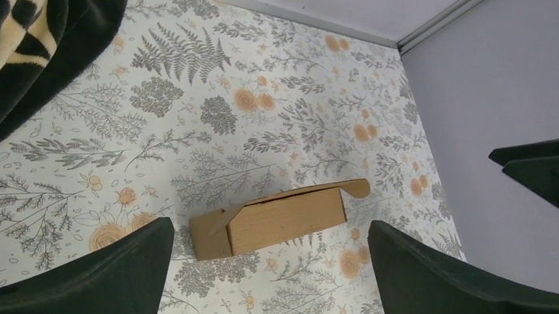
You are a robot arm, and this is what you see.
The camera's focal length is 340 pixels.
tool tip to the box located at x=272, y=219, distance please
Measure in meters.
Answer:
0.241
